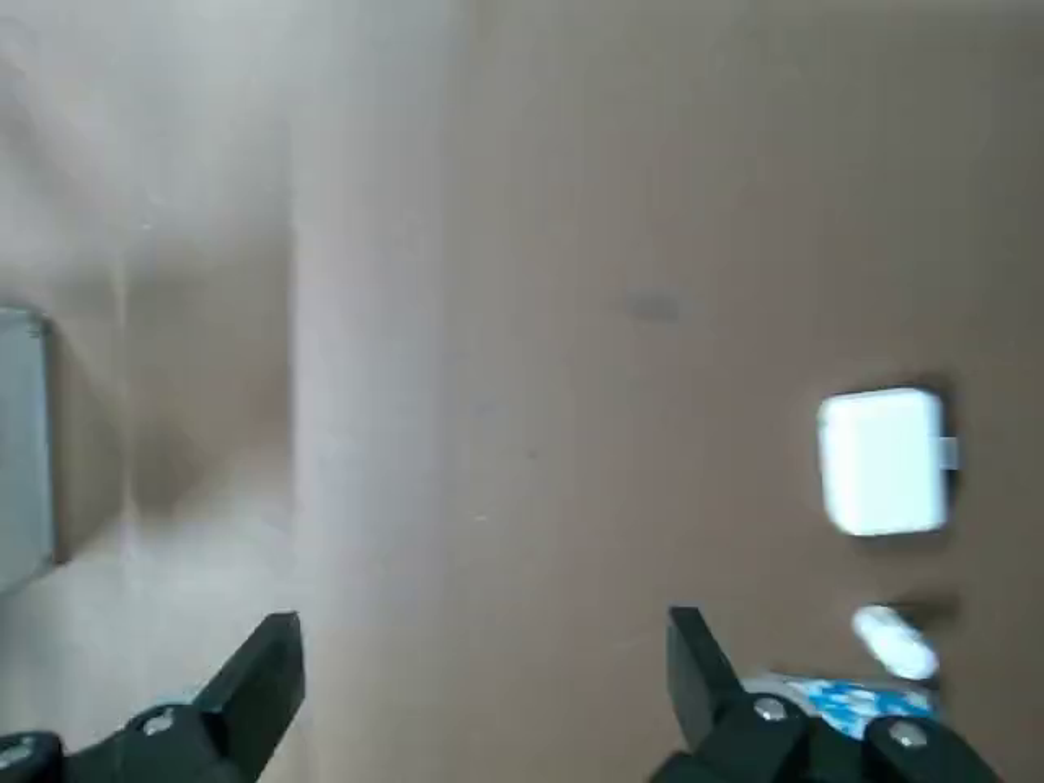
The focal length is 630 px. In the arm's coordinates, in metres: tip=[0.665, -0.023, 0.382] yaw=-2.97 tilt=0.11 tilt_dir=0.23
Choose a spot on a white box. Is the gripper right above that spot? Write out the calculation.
White box: pixel (883, 460)
Where the gripper would land: (566, 405)
Offset right in the image ≈ 0.237 m
Offset up in the image ≈ -0.035 m
Image right, in the arm's axes = (cos(yaw), sin(yaw)) = (cos(-2.97), sin(-2.97)) = (-0.985, -0.171)
Image up, in the arm's axes = (-sin(yaw), cos(yaw)) = (0.171, -0.985)
Move = offset right × image right + offset up × image up = 0.237 × (-0.985, -0.171) + (-0.035) × (0.171, -0.985) = (-0.239, -0.006) m
Target = tip + move = (0.665, -0.023) + (-0.239, -0.006) = (0.426, -0.029) m
Length of the move = √((-0.239)² + (-0.006)²) = 0.239 m
Lined up (within 0.02 m)? 0.239 ≥ 0.02, so no
